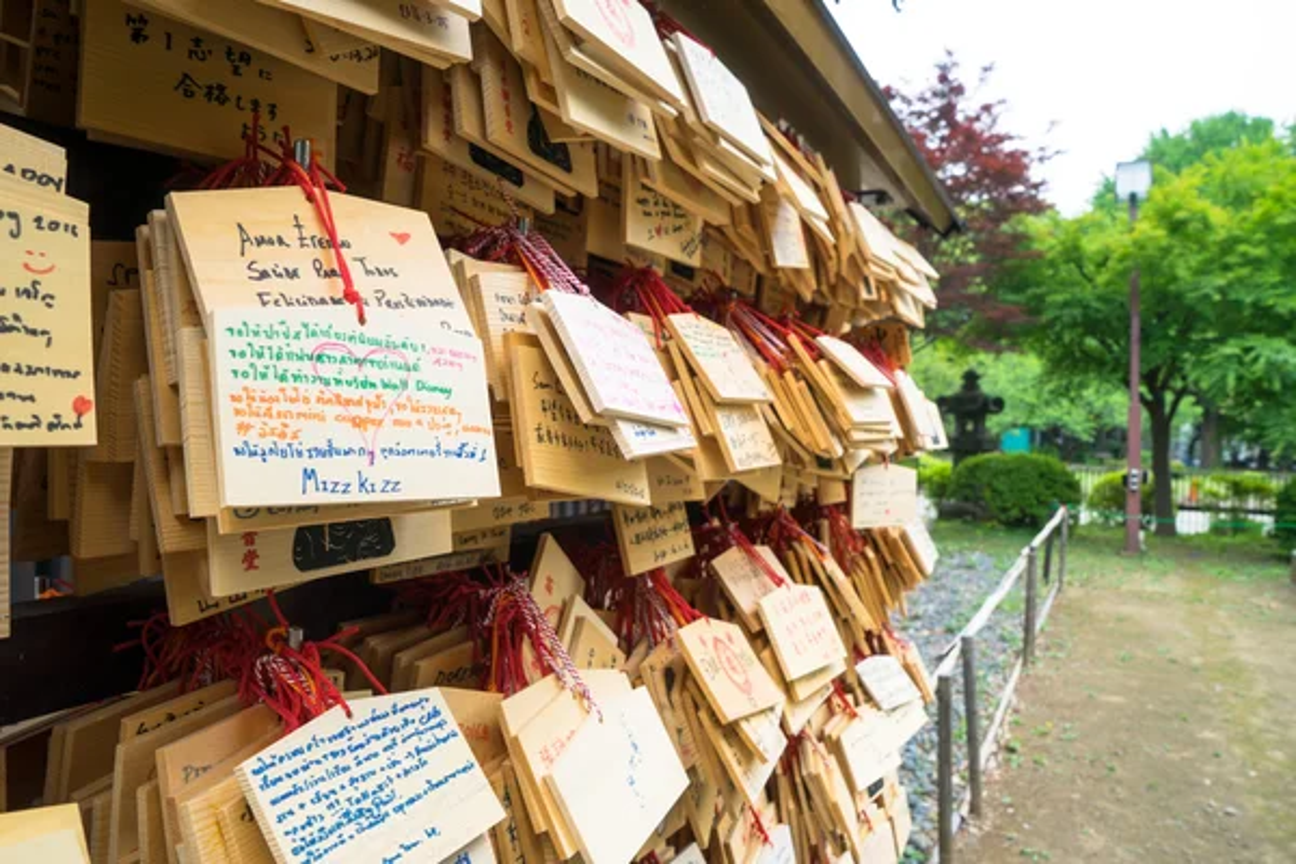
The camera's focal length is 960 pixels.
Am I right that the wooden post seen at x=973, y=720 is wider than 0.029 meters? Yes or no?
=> yes
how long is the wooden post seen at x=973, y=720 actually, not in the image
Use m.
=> 0.84 meters
